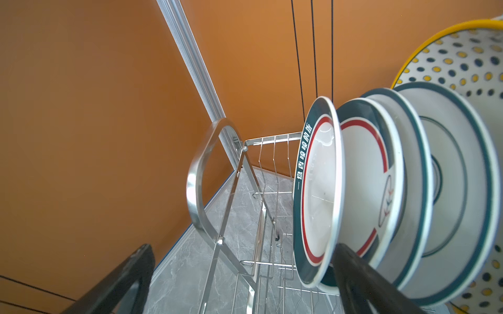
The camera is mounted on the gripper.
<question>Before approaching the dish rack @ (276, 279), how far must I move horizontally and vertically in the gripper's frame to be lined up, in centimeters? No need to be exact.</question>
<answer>8 cm right and 38 cm down.</answer>
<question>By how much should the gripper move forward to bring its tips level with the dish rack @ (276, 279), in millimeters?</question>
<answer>201 mm.</answer>
